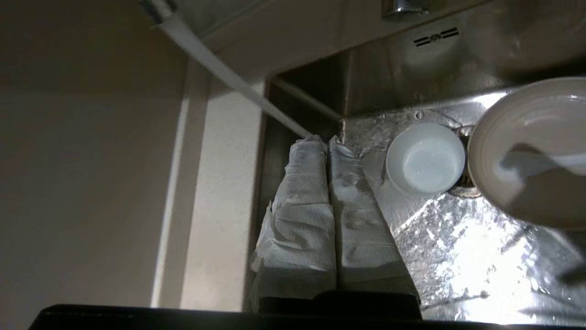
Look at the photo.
Is the bowl more than 200 millimeters wide, edge to edge?
(a) No
(b) Yes
Answer:
a
